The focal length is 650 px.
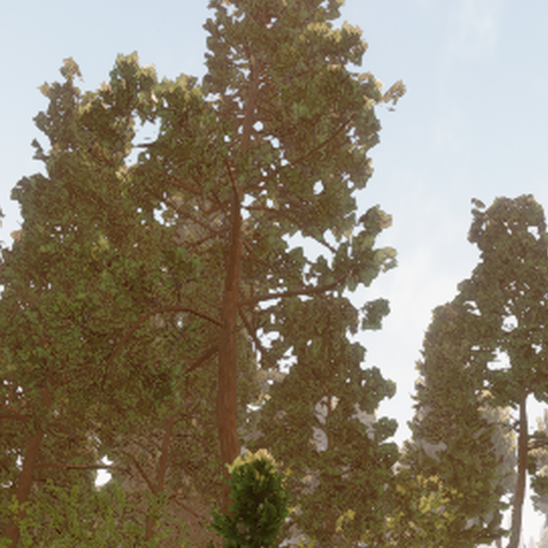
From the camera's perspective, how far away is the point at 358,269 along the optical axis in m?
36.6

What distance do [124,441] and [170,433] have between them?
3.34 metres

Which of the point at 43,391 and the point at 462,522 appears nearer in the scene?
the point at 43,391

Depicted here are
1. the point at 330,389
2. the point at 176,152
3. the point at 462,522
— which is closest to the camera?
the point at 176,152

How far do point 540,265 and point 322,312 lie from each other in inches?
539

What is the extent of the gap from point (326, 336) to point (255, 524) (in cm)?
2232

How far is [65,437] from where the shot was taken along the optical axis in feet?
135

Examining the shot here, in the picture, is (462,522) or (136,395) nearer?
(136,395)

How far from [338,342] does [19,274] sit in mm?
19456

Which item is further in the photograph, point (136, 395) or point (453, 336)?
point (453, 336)

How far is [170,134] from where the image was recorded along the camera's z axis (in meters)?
34.9

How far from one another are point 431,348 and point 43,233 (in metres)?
38.2

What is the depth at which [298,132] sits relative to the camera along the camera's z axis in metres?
43.3

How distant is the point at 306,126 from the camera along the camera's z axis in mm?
37279

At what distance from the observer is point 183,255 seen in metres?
33.1

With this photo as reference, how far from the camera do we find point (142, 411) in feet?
118

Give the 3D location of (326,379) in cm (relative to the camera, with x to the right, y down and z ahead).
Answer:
(316, 665, 3936)

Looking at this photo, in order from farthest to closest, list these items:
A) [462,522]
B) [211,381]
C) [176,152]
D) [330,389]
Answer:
1. [462,522]
2. [211,381]
3. [330,389]
4. [176,152]

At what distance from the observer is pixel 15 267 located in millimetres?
39006

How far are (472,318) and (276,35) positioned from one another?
21.7m

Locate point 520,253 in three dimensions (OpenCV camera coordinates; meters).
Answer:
(15.54, -0.82, 42.99)

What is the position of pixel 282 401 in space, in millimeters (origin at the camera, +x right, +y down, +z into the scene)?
(444, 7981, 39035)

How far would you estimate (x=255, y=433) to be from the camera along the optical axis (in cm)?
7457
